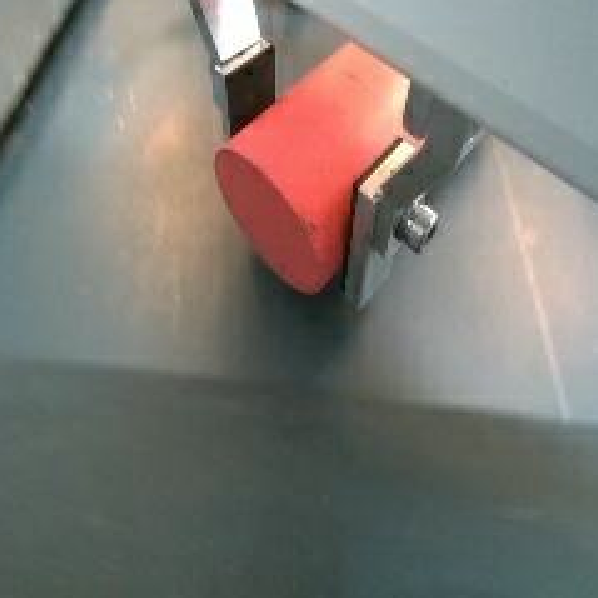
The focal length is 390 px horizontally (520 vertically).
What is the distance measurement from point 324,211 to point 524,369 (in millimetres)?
86

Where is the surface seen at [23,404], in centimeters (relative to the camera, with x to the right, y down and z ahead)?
(-7.1, 2.0, 9.8)

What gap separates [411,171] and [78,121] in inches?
7.27

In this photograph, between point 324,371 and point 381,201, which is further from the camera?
point 324,371

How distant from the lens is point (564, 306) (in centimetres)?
15.5

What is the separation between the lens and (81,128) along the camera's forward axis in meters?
0.203

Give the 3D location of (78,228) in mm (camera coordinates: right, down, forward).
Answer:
(-100, -24, 173)

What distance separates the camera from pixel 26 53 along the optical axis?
0.210m

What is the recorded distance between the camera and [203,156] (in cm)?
19.3

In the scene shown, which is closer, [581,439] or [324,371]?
[581,439]

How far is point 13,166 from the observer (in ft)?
0.626

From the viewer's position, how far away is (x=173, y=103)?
211 millimetres

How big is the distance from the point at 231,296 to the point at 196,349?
0.022m

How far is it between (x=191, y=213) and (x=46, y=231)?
0.218 ft

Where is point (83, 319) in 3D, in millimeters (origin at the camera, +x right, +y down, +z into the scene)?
(-86, 6, 153)

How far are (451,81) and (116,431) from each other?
3.58 inches

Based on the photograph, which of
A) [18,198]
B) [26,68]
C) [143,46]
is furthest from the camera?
[143,46]

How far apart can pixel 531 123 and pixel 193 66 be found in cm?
20.8

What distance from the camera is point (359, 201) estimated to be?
0.120 meters

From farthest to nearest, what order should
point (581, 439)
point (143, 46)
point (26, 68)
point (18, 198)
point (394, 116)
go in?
point (143, 46) > point (26, 68) > point (18, 198) > point (394, 116) > point (581, 439)

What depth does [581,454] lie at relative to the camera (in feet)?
0.347

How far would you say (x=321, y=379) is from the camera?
14.2cm

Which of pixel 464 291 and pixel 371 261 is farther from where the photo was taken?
pixel 464 291
